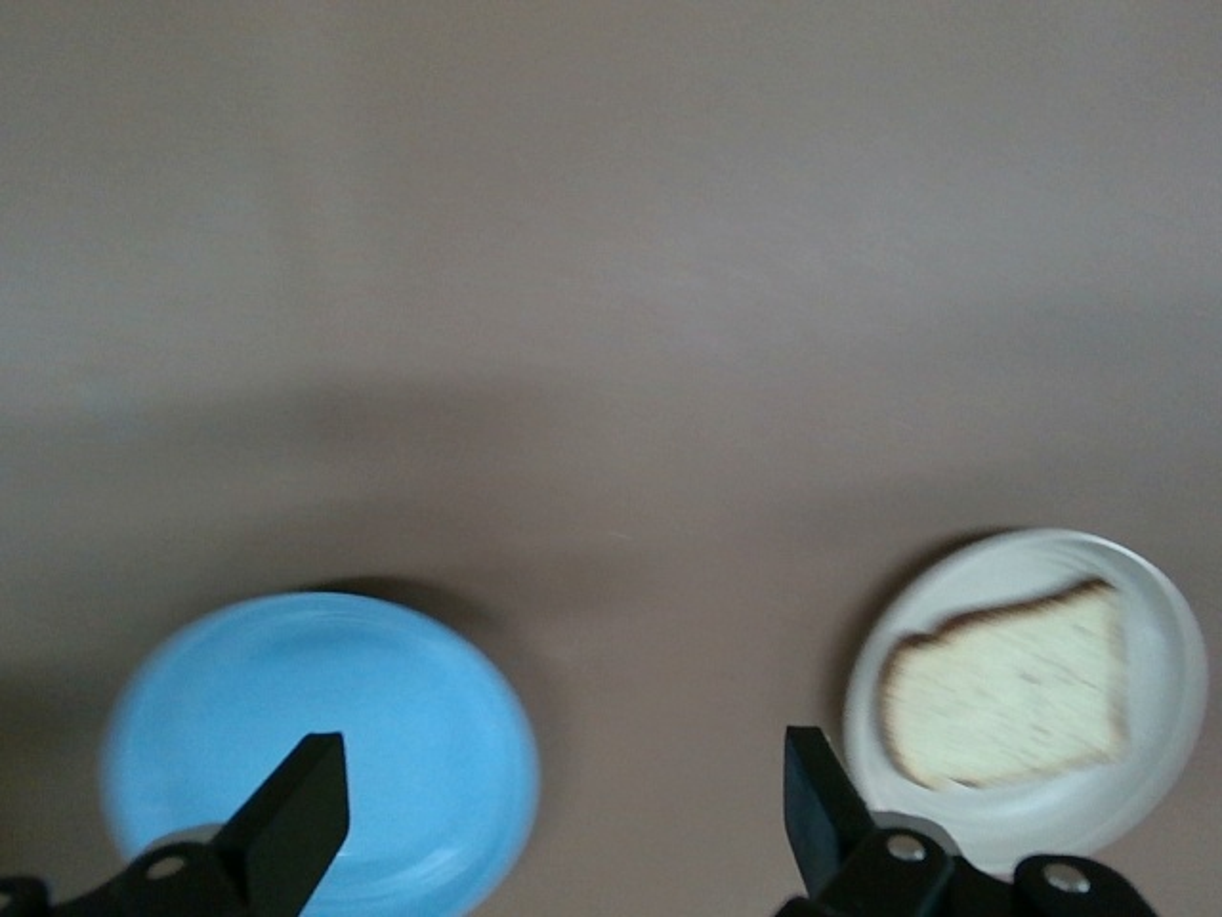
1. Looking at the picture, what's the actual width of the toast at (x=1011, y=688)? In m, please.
I'd estimate 0.143 m.
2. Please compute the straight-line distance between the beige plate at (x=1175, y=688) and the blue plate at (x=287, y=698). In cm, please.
Approximately 48.4 cm.
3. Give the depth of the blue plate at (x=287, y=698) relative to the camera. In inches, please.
Approximately 14.7 in.
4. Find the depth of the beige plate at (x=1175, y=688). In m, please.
Maybe 0.414 m.
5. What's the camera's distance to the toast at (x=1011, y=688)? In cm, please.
The camera is 40.9 cm from the toast at (x=1011, y=688).
